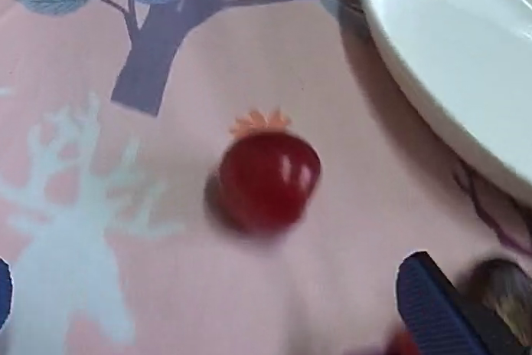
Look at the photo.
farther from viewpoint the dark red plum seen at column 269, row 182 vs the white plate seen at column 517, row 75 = white plate
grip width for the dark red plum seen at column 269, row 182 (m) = 0.036
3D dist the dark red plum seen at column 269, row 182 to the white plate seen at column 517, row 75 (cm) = 22.0
